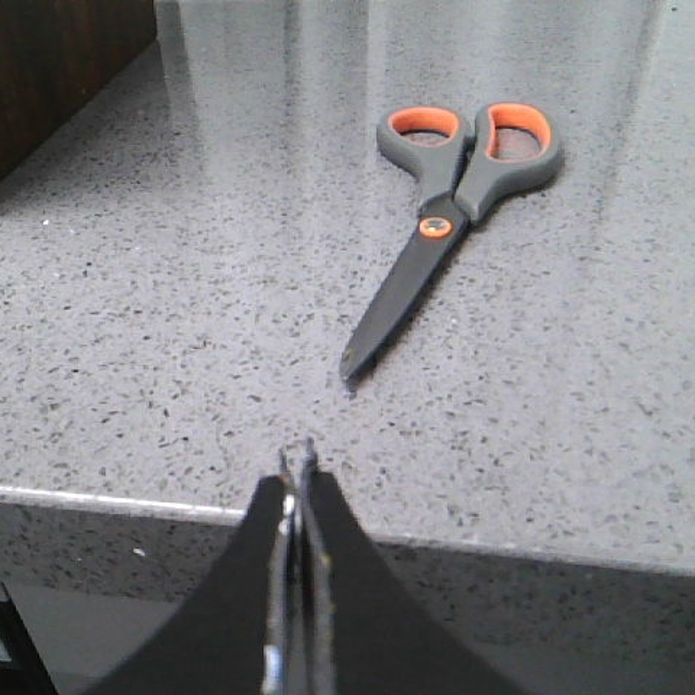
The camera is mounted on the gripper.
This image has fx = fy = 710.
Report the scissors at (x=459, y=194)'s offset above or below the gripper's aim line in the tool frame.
Move the gripper 2.6 cm up.
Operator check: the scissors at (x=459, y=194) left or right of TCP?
Right, I think.
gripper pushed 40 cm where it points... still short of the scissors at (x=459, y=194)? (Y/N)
N
